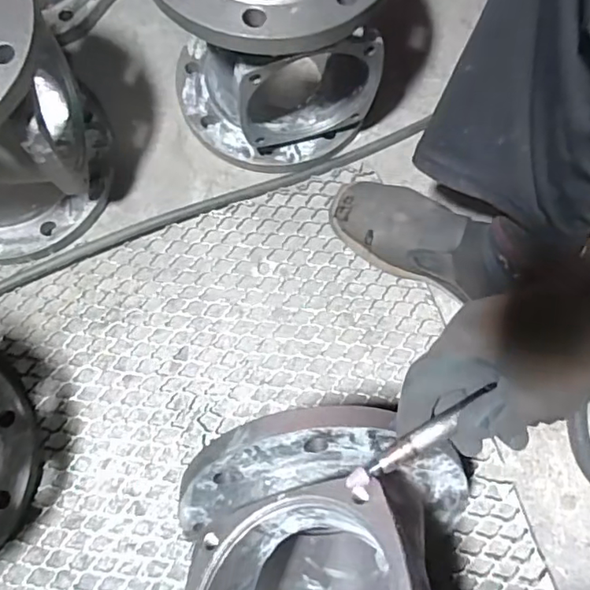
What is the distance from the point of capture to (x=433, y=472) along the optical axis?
1.511 feet

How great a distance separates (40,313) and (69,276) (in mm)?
52

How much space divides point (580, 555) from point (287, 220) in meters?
0.483

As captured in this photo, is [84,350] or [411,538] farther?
[84,350]

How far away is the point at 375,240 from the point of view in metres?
0.619

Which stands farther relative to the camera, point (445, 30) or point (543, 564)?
point (445, 30)

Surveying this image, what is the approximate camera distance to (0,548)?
1.913 ft

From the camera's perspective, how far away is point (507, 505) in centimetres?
59.4

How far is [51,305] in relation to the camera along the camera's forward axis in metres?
0.660

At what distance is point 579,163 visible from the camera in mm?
450

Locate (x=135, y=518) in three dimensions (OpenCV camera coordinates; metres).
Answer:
(-0.168, 0.235, 0.604)

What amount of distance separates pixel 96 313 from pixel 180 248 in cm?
12.2

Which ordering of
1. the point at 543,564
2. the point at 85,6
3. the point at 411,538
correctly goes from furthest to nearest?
1. the point at 85,6
2. the point at 543,564
3. the point at 411,538

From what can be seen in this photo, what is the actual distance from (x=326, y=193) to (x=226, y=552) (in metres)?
0.434

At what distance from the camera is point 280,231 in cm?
68.0

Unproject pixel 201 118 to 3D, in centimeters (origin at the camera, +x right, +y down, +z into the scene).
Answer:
(-11.7, -22.0, 70.1)

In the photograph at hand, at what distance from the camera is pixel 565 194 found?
0.487 m

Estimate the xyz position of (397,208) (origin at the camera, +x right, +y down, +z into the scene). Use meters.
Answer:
(0.113, -0.097, 0.628)

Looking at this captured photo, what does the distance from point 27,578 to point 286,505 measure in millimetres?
354

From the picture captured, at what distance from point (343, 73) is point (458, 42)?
21.1cm

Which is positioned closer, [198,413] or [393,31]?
[198,413]

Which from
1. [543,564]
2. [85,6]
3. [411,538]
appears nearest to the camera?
[411,538]

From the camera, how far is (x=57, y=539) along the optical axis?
597mm
